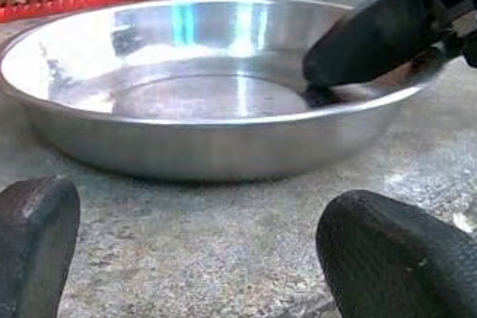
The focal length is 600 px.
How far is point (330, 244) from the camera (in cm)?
10.6
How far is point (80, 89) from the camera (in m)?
0.266
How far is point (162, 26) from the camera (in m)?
0.300
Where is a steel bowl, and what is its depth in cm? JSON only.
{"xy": [180, 89], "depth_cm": 27.0}
